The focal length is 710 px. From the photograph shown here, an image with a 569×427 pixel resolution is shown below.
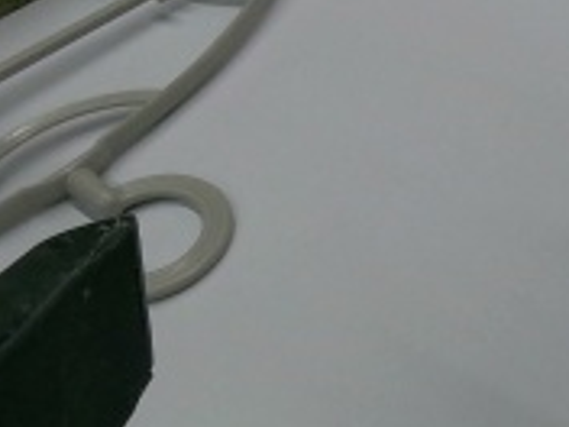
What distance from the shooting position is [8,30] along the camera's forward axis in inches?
17.47

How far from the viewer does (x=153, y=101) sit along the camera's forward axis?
1.102 feet

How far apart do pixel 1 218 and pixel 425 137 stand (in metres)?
0.176

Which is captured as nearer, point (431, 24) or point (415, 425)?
point (415, 425)

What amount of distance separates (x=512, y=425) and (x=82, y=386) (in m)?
0.148

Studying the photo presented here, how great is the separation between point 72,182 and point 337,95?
0.120 metres

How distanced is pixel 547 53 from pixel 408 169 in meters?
0.098

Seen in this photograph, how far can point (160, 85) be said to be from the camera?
14.32 inches

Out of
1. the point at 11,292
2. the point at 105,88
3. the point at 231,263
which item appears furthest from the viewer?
the point at 105,88

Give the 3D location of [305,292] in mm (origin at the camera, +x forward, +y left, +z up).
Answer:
(247, -8, -27)

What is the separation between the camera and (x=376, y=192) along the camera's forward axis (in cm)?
27.4

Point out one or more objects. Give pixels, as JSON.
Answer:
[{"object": "hanger", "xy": [182, 76]}]

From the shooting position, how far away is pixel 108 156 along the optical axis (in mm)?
322

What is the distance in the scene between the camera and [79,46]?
0.411 metres

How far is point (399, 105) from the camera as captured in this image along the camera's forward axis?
0.309 meters

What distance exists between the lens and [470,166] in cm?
27.1

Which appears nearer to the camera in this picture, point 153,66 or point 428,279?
point 428,279

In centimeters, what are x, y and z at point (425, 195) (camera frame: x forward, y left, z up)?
(26.6, -5.5, 0.7)
